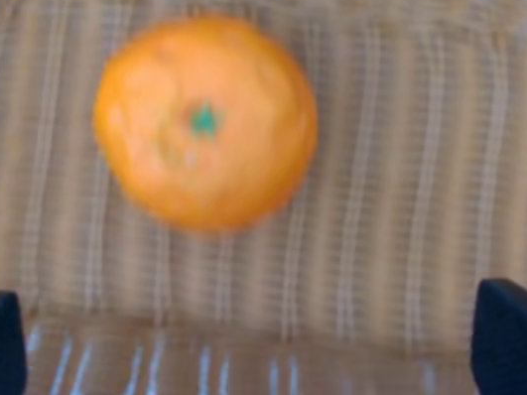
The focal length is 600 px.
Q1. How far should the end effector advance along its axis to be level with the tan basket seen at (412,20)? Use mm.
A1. That'd be 157 mm.

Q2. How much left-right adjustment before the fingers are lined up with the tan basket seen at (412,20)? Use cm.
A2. Looks like 7 cm right.

